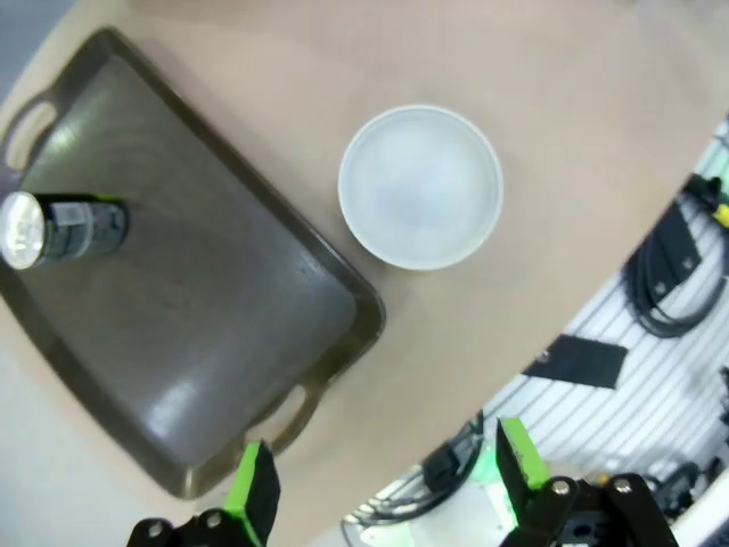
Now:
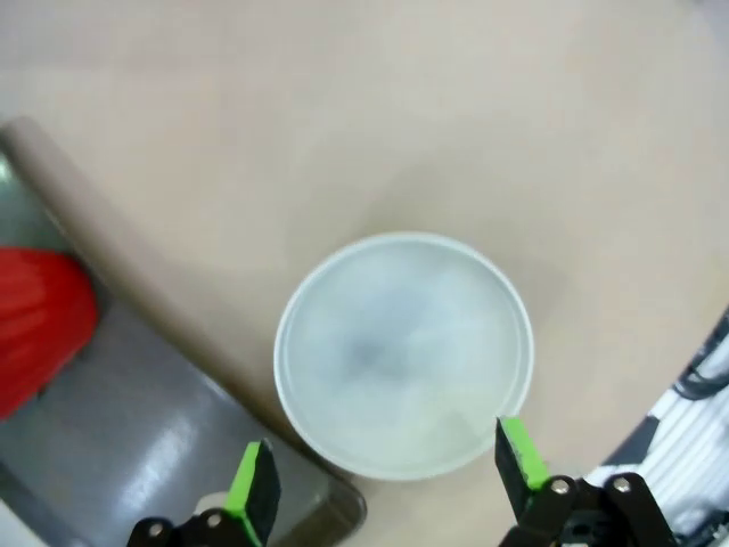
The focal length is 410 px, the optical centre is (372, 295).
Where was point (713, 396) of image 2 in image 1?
[679, 337]
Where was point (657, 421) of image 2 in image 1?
[626, 350]
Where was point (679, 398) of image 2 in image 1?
[646, 333]
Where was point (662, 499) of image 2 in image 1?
[634, 442]
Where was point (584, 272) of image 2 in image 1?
[542, 165]
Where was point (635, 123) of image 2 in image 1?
[576, 72]
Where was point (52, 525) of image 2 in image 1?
[79, 389]
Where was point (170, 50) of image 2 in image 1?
out of view
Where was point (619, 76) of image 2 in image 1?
[565, 43]
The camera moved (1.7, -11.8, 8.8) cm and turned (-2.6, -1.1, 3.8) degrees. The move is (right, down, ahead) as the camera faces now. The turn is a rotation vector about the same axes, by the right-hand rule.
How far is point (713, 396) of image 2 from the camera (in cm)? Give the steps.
In image 1: (679, 337)
Lens distortion: too large to triangulate
Estimated depth ≈ 39.2 cm
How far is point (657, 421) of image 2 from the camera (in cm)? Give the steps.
In image 1: (626, 350)
Lens distortion: too large to triangulate
Estimated depth ≈ 39.5 cm
